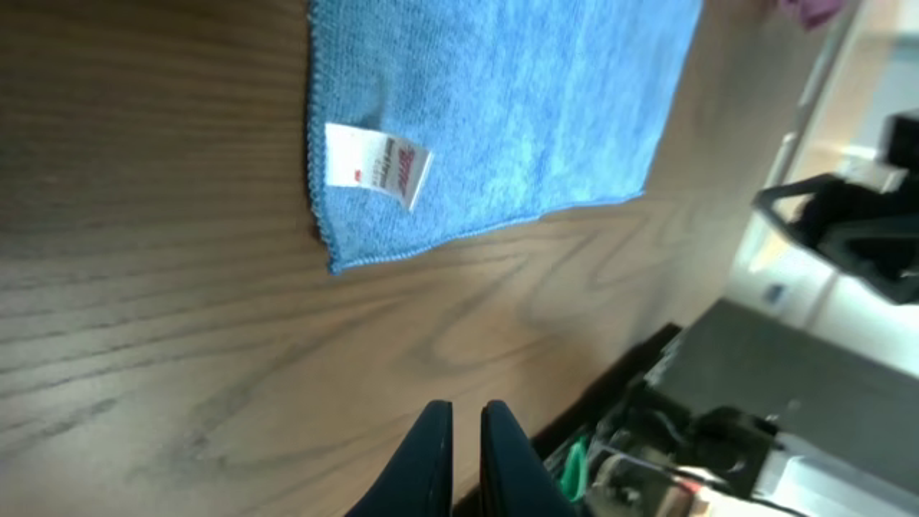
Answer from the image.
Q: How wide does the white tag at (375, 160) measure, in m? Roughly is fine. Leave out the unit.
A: 0.02
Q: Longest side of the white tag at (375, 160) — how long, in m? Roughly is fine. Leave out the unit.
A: 0.03
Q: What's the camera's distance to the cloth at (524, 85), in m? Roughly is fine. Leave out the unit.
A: 0.22
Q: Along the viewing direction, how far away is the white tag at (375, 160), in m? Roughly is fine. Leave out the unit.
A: 0.16
